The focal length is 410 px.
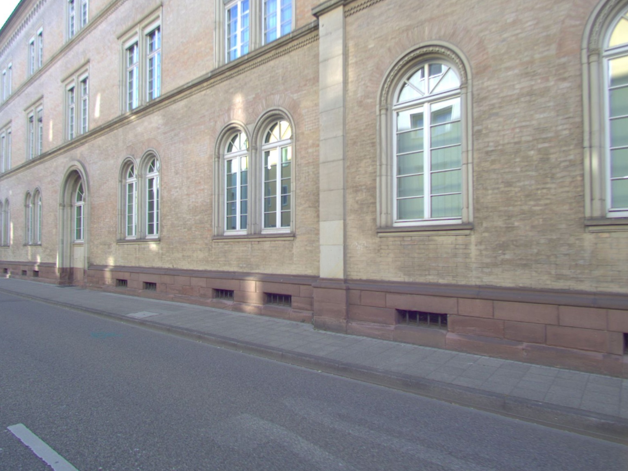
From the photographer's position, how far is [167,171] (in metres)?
11.7

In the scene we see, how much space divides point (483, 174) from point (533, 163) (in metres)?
0.61

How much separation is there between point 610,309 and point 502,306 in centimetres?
115

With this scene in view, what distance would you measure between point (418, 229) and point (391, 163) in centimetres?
123

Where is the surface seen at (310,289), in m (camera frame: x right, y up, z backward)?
(-0.08, -1.05, -8.17)

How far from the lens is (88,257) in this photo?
587 inches

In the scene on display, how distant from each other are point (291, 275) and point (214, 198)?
10.3 ft

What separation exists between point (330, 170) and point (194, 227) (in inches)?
191

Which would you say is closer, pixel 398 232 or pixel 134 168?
pixel 398 232

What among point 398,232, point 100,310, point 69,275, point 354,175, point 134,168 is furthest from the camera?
point 69,275

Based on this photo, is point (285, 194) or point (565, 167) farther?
point (285, 194)

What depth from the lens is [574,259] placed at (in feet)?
17.7

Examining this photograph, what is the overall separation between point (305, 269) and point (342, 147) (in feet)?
8.19

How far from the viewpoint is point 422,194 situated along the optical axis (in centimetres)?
732

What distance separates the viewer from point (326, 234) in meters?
7.62

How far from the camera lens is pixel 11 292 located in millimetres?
15180

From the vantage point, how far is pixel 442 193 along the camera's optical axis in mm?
7166

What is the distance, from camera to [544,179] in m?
5.59

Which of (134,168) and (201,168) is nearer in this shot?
(201,168)

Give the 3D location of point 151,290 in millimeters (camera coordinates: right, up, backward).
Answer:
(-5013, -1665, -12172)

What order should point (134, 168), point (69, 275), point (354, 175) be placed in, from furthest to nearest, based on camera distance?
point (69, 275) > point (134, 168) > point (354, 175)

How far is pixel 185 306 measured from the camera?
34.6ft

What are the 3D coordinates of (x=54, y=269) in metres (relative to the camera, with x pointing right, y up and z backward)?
(-11.42, -1.45, -16.98)
